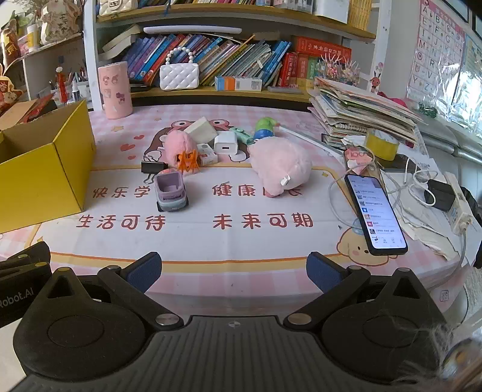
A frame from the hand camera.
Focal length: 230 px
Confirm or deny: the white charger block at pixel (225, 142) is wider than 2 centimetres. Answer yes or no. Yes
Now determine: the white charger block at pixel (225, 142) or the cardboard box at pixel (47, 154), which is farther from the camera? The white charger block
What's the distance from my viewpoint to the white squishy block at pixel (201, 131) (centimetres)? Roughly 41.4 centimetres
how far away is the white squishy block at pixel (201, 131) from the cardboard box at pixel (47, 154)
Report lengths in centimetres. Roughly 27.9 centimetres
